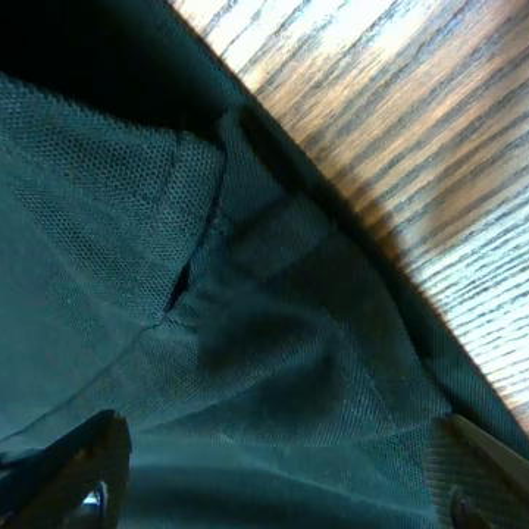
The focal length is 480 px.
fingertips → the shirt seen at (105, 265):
0.06 m
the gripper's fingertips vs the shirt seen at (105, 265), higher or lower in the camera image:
lower
